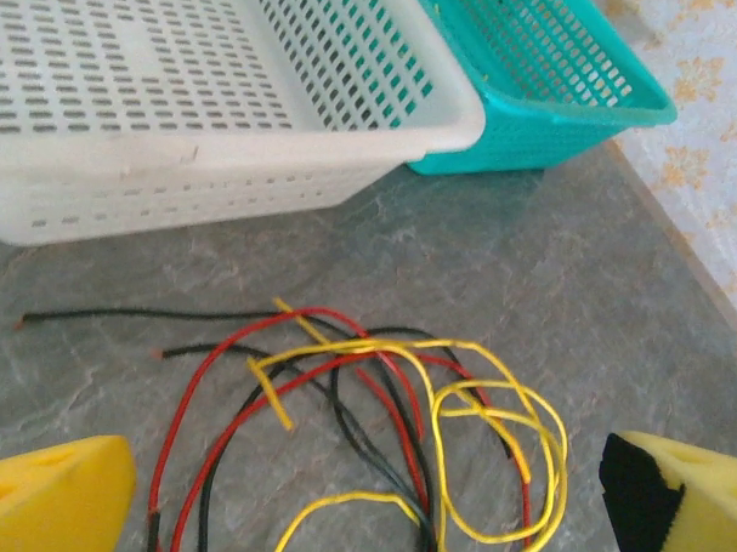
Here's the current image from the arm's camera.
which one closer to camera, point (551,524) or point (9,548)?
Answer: point (9,548)
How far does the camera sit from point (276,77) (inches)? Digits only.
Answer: 13.7
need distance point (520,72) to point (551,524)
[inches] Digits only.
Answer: 16.9
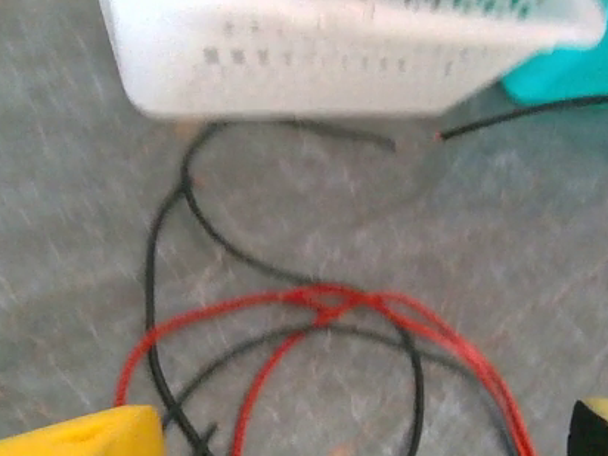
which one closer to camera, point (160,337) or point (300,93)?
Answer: point (160,337)
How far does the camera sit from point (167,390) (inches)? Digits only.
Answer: 8.5
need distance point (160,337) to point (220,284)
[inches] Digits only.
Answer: 1.3
